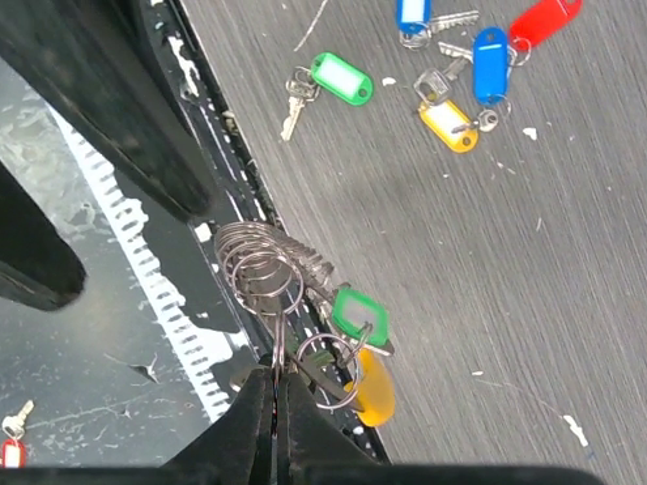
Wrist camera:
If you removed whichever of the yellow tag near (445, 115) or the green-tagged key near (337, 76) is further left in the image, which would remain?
the yellow tag
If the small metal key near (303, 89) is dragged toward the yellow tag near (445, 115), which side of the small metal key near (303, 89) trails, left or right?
left
